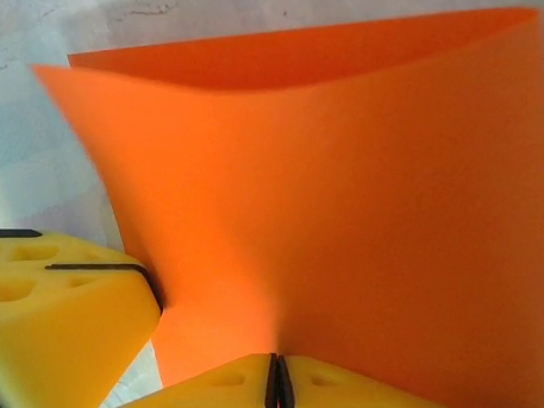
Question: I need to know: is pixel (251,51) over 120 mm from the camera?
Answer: No

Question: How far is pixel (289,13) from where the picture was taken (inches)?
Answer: 2.4 in

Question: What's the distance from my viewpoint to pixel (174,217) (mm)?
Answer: 93 mm

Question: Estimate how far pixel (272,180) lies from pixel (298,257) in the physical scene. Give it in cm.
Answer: 1.3 cm

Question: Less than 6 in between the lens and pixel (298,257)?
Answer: Yes

